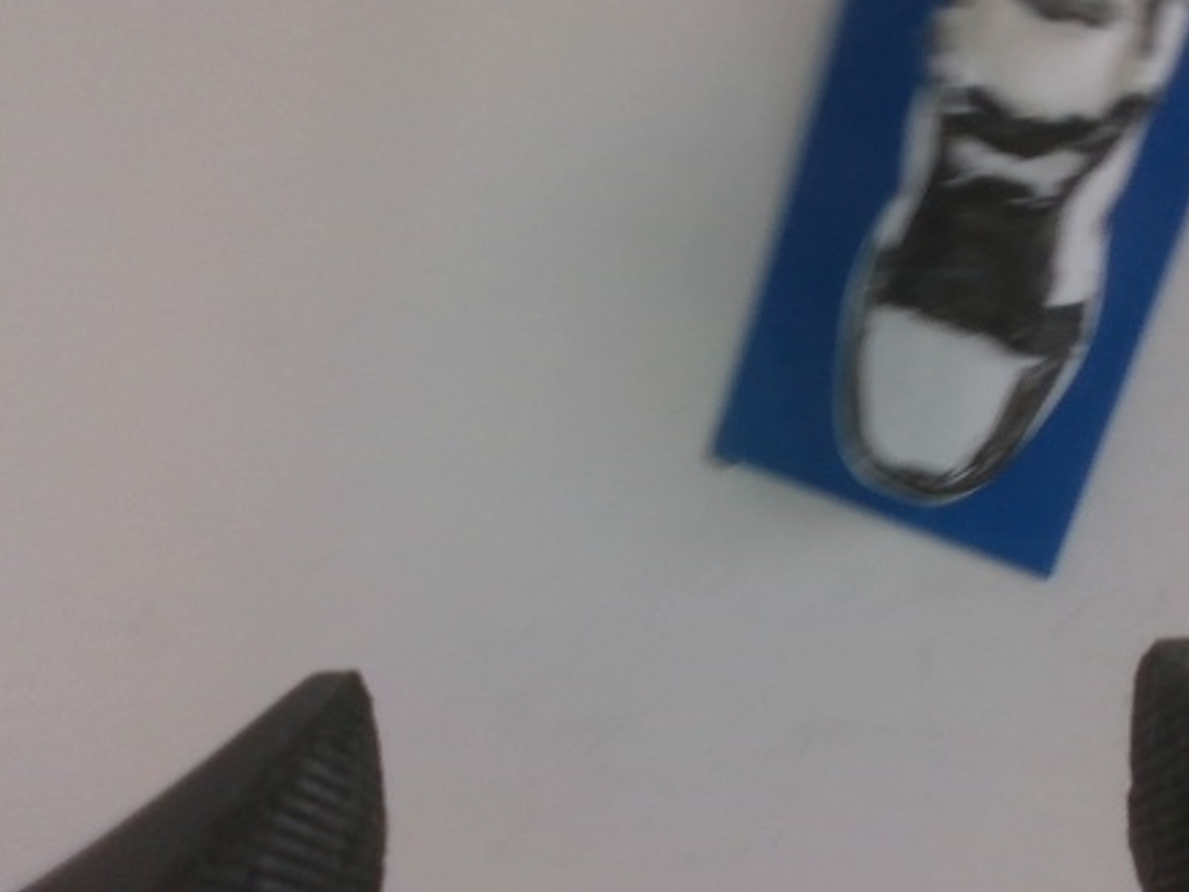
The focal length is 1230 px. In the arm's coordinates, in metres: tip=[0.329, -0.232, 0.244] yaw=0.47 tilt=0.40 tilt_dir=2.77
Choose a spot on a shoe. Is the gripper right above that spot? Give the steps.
Shoe: at (1062, 25)
Where the gripper would land: (966, 501)
Error right in the picture ~ 0.026 m
Error up in the picture ~ 0.100 m
Picture right, in the arm's axes = (cos(yaw), sin(yaw)) = (cos(0.47), sin(0.47)) = (0.892, 0.453)
Picture up, in the arm's axes = (-sin(yaw), cos(yaw)) = (-0.453, 0.892)
Move = error right * picture right + error up * picture up = 0.026 * (0.892, 0.453) + 0.100 * (-0.453, 0.892) = (-0.022, 0.101) m
New position = tip + move = (0.329, -0.232) + (-0.022, 0.101) = (0.307, -0.131) m
Distance to move = sqrt((-0.022)**2 + 0.101**2) = 0.103 m
Lined up (within 0.02 m)? 0.103 >= 0.02, so no
